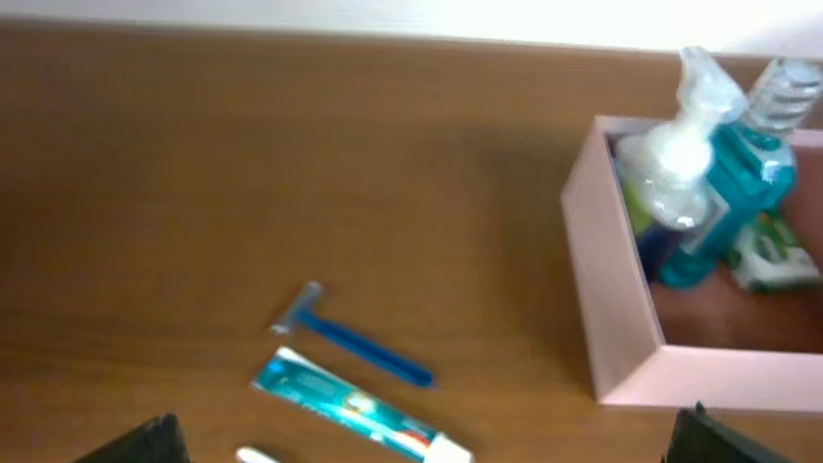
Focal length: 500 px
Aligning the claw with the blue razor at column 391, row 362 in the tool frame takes 2.8 cm left and 14.0 cm down.
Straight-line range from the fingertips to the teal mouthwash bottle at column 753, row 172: 29.7 cm.
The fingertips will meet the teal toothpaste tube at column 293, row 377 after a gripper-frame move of 9.1 cm left, 13.9 cm down and 19.0 cm forward.
